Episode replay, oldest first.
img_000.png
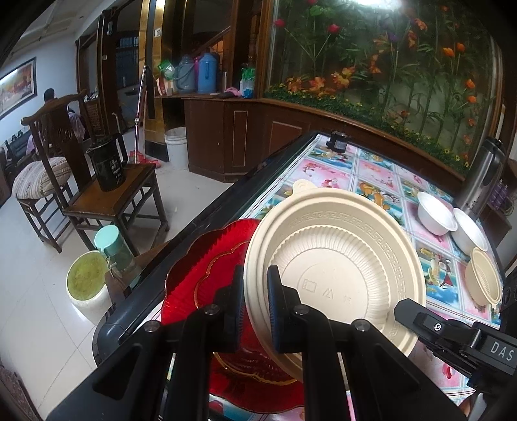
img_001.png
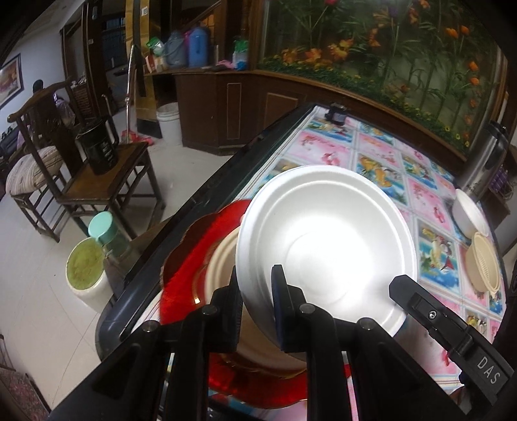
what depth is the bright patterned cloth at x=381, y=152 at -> 43.7 centimetres from the camera.
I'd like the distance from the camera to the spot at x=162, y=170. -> Around 145.7 centimetres.
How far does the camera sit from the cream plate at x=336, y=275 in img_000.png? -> It's about 15.4 centimetres away.
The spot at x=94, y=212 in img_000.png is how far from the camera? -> The depth is 63.4 centimetres.
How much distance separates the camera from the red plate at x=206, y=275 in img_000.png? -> I'd estimate 19.1 centimetres.
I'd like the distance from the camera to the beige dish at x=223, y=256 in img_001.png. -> The beige dish at x=223, y=256 in img_001.png sits about 16.8 centimetres away.
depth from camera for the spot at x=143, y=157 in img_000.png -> It's roughly 186.5 centimetres from the lens.
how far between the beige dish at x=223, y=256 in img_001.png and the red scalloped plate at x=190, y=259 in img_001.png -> Just about 3.5 centimetres.
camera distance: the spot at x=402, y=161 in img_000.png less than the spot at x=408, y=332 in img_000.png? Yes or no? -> no
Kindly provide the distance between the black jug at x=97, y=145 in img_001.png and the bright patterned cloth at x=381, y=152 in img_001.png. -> About 104.2 centimetres apart.
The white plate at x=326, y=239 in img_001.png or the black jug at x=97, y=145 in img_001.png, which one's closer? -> Closer: the white plate
